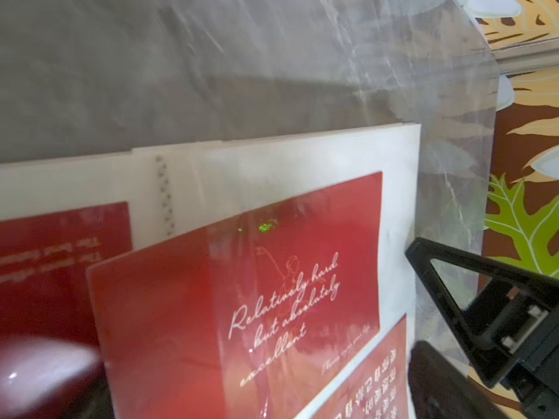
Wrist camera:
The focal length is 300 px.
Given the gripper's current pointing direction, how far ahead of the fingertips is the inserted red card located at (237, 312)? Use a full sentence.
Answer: In the pointing direction, the distance still to close between the jaws and the inserted red card located at (237, 312) is 1.5 cm.
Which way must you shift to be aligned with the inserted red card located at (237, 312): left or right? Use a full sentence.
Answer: Compared with the jaws, the inserted red card located at (237, 312) is off to the left.
